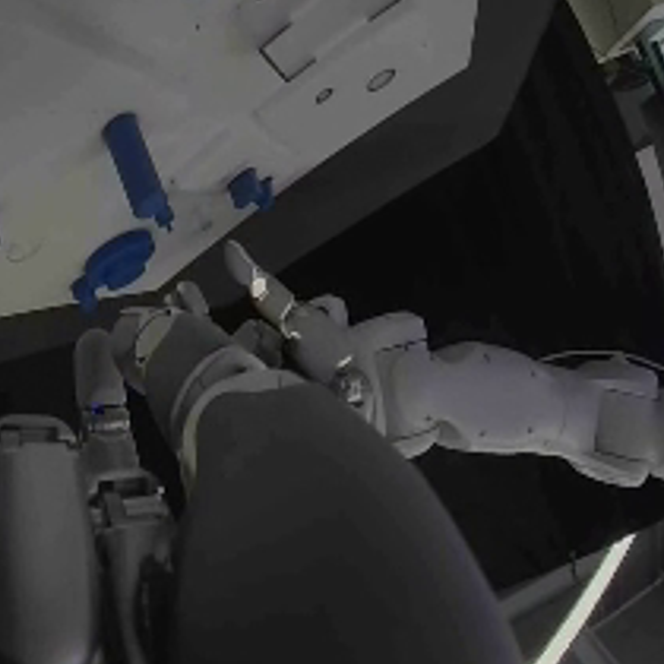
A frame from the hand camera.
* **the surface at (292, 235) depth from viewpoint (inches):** 24
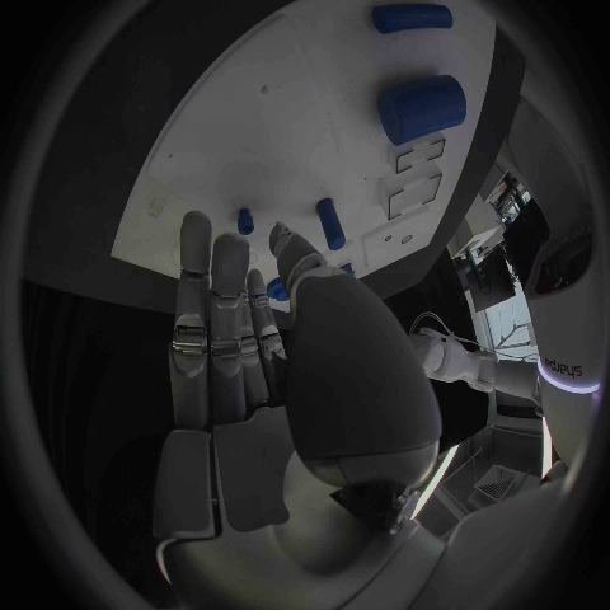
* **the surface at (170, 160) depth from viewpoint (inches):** 3
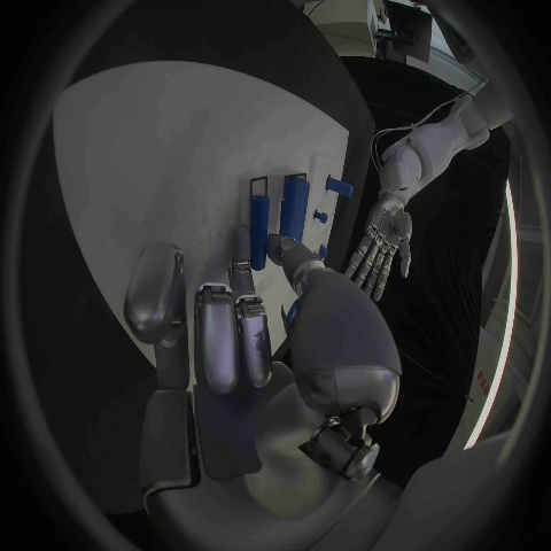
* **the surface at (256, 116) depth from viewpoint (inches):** 4
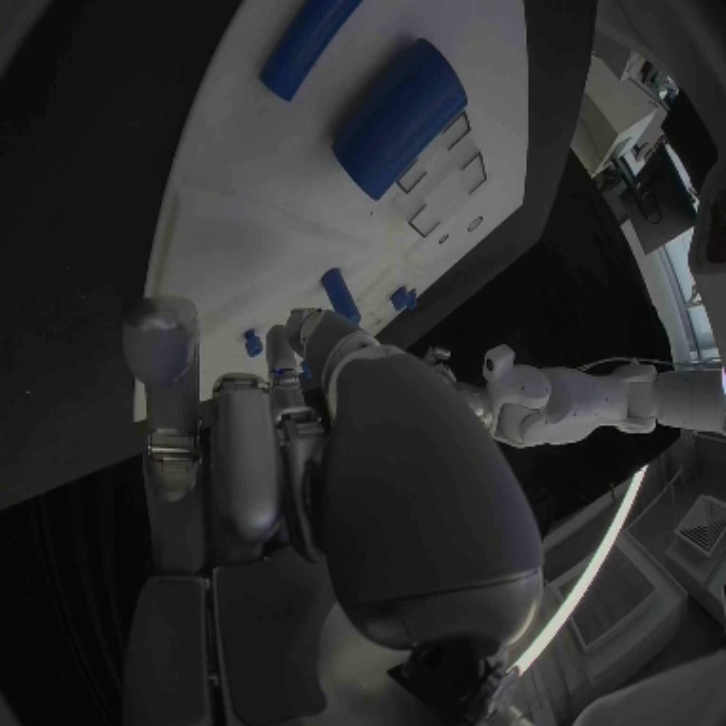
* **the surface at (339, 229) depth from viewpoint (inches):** 7
